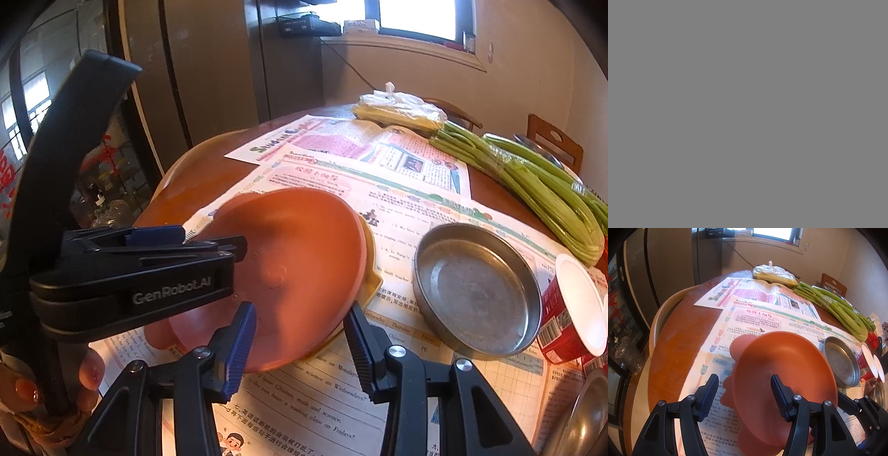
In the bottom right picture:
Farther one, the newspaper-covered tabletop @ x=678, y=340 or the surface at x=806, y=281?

The surface at x=806, y=281.

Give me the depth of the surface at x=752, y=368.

13.4 centimeters.

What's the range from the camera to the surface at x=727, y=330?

20.4 centimeters.

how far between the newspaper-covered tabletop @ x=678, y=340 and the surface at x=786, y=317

25.2 centimeters.

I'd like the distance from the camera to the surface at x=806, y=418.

5.1 centimeters.

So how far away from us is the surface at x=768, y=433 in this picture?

8.6 centimeters.

